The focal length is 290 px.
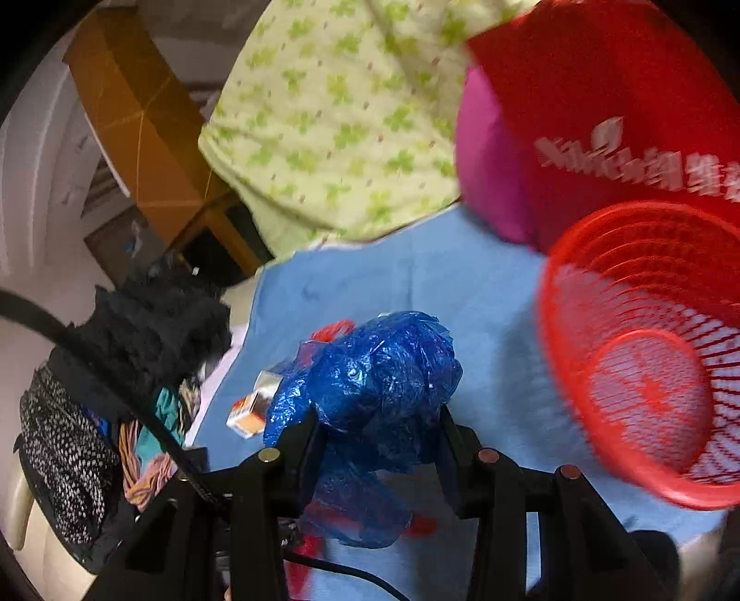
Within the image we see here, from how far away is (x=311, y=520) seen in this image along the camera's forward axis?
0.093 meters

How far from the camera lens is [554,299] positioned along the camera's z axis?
5.81 inches

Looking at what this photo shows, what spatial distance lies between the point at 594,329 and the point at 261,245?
1.249 metres

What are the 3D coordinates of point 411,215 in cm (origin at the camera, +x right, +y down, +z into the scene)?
(11.2, -33.8, 82.4)

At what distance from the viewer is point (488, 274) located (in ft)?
1.340

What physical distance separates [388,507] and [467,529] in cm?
15.0

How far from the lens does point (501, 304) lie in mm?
353

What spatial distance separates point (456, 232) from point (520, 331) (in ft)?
1.123

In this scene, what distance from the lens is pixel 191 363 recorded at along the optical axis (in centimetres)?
71.8

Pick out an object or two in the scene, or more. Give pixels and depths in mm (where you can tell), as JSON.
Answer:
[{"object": "blue bag", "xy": [375, 370], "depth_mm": 104}, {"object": "red basket", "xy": [648, 352]}]

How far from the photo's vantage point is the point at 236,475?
65 millimetres

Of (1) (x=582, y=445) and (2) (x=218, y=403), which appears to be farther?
(2) (x=218, y=403)

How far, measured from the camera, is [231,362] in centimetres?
73.6

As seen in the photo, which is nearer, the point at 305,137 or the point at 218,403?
the point at 218,403

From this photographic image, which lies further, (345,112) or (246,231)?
(246,231)

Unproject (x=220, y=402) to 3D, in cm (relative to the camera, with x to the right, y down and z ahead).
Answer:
(-35.6, 17.9, 56.9)

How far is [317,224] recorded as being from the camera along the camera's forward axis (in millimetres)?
994

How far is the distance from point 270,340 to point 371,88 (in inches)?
35.51
